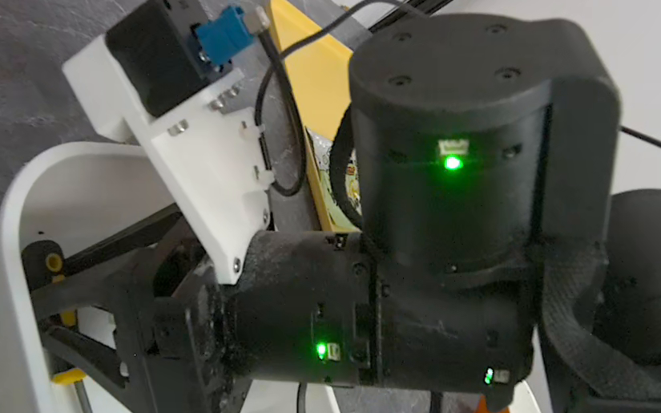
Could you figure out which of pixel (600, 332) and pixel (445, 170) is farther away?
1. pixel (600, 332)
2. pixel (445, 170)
1. pixel (600, 332)
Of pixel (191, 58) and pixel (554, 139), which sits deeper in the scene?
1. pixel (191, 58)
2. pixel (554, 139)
1. pixel (191, 58)
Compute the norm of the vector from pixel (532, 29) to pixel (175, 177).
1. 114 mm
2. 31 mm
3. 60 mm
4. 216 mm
1. 114 mm
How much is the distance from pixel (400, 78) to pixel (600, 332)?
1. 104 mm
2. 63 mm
1. 104 mm
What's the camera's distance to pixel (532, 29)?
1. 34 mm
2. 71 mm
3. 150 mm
3. 150 mm
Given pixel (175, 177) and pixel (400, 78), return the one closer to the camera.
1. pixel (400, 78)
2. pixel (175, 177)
1. pixel (400, 78)
